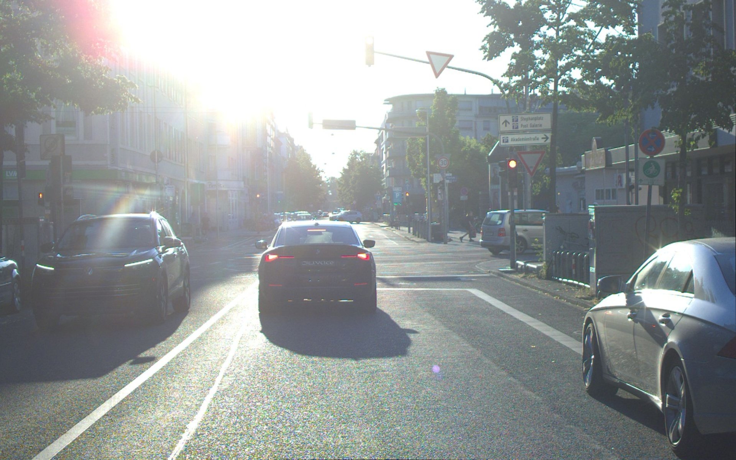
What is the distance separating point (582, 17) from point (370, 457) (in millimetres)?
23622

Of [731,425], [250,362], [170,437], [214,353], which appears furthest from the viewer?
[214,353]

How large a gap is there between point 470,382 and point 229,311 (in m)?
9.81

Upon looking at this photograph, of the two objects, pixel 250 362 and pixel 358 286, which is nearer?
pixel 250 362

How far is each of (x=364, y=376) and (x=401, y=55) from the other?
2462 cm

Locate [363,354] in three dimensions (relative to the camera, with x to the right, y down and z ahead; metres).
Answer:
(-0.02, 1.41, 14.46)

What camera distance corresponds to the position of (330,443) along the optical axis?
874 cm

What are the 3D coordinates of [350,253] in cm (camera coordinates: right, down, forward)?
(-23, 43, 2002)

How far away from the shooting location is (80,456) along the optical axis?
8196mm

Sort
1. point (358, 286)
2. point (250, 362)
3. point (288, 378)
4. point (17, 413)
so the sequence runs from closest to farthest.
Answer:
1. point (17, 413)
2. point (288, 378)
3. point (250, 362)
4. point (358, 286)

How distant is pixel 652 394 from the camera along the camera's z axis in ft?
31.9

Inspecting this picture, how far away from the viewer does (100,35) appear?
2480 centimetres

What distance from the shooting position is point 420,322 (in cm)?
1881

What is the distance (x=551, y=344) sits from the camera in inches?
624

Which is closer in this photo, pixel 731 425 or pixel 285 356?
pixel 731 425

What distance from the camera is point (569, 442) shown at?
9047 mm

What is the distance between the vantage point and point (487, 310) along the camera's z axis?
2147 centimetres

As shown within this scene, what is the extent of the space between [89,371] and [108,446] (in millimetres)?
4507

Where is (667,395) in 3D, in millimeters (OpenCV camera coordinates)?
(2045, 1139, 8890)

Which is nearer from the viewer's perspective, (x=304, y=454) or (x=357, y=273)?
(x=304, y=454)

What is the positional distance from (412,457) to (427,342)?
7.75 m

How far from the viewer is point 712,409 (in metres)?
7.86

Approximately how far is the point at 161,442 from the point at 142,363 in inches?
204
